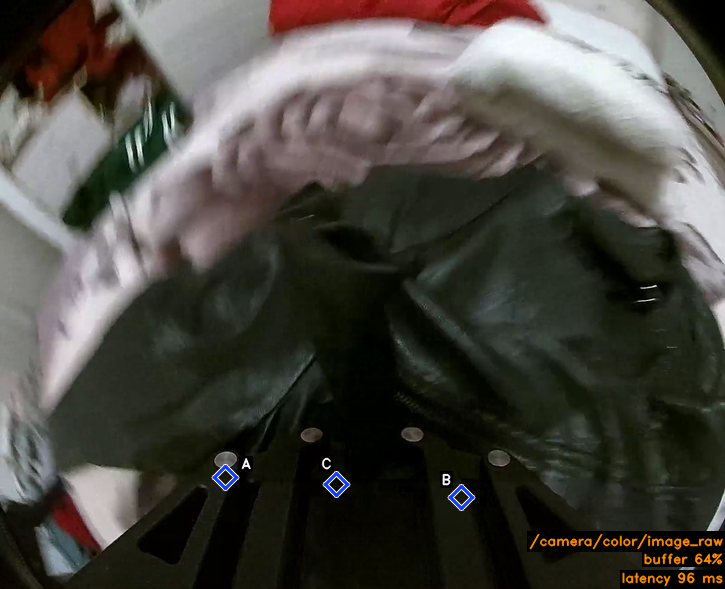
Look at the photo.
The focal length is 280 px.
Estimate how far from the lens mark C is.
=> 2.8 in
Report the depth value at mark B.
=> 2.2 in
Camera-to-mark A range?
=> 2.4 in
